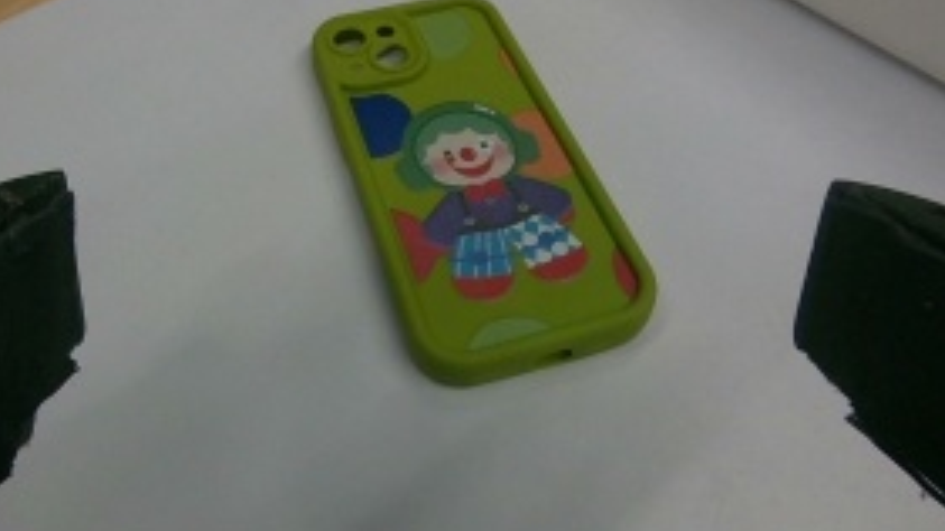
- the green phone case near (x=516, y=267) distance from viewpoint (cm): 21.9
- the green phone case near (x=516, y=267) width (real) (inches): 2.9
